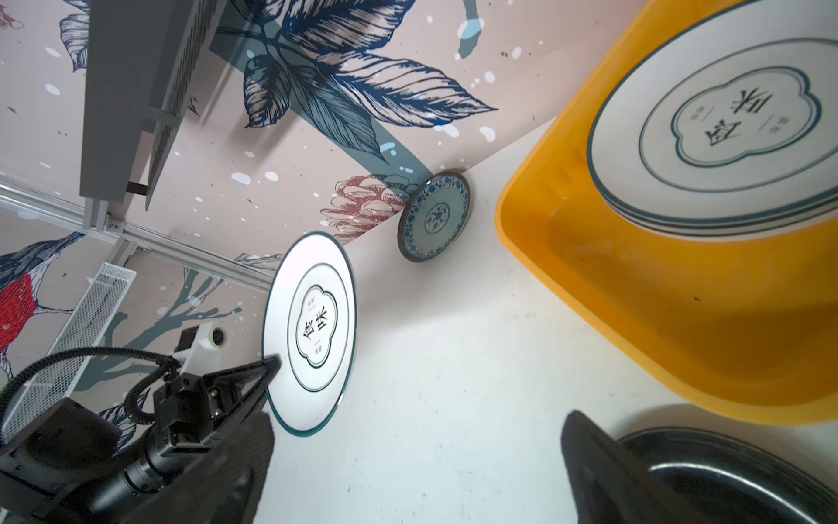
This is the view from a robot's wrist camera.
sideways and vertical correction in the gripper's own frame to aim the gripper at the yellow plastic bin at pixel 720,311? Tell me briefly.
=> Go 22.1 centimetres right and 4.1 centimetres down.
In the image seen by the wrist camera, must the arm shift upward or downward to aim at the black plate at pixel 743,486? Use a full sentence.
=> In the gripper's camera frame, the direction toward the black plate at pixel 743,486 is down.
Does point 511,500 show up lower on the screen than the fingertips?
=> Yes.
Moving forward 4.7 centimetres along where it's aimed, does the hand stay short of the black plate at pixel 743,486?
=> no
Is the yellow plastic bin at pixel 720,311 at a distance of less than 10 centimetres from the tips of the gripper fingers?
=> no
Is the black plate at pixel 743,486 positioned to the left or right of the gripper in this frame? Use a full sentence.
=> With the gripper as reference, the black plate at pixel 743,486 sits to the right.
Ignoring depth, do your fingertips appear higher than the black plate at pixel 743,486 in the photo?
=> Yes.
